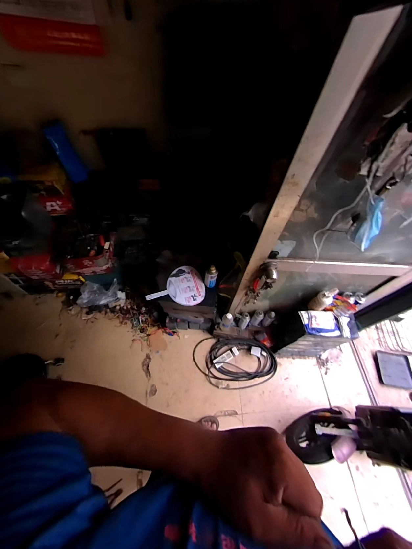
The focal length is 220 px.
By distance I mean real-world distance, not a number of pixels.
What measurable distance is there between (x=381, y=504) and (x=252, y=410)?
0.90 metres

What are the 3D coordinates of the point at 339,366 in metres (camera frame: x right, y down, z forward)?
(1.011, 0.693, 1.659)

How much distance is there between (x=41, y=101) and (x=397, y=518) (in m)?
3.08

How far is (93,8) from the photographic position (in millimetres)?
830

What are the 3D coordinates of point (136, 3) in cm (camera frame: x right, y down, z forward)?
(-26.3, -102.9, 83.3)

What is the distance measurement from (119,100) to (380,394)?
8.373ft

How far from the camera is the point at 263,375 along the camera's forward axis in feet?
5.08

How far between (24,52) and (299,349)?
7.266ft

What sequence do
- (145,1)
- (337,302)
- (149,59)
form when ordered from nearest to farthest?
(145,1), (149,59), (337,302)

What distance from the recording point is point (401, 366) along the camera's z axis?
1.80m

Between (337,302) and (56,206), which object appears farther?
(56,206)

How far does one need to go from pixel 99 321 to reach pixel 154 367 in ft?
1.80

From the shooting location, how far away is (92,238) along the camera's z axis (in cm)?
127.1

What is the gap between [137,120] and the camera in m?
1.15

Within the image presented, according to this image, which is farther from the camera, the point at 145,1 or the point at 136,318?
the point at 136,318

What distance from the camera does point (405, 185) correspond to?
0.62m

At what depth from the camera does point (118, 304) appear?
1.68 meters

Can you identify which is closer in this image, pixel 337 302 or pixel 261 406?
pixel 337 302

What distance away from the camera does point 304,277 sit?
4.167ft

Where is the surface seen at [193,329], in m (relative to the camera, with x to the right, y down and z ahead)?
(-0.095, 0.411, 1.643)

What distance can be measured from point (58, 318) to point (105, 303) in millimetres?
384

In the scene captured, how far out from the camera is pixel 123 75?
1020mm

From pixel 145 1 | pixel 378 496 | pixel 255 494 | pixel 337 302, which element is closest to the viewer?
pixel 255 494
